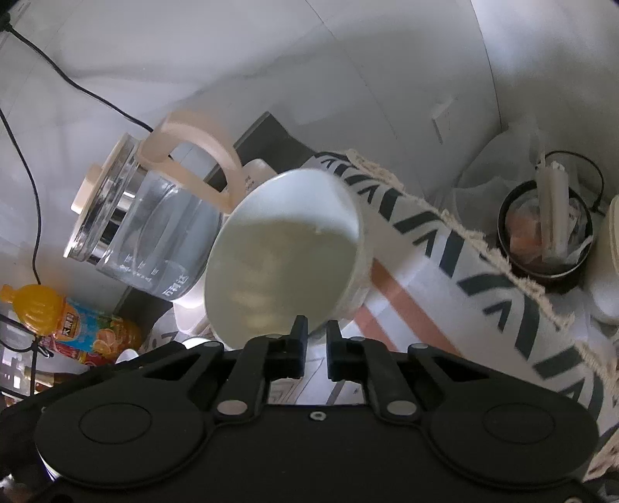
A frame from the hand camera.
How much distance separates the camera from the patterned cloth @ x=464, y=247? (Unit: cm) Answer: around 19.4 cm
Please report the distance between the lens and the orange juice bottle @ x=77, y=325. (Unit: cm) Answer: around 32.5 cm
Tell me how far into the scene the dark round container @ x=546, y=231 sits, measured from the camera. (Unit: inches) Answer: around 16.7 in
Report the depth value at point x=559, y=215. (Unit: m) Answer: around 0.403 m
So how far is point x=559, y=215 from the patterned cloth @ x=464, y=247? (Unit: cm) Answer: around 41.8 cm
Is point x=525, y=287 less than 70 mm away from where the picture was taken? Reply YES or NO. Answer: NO
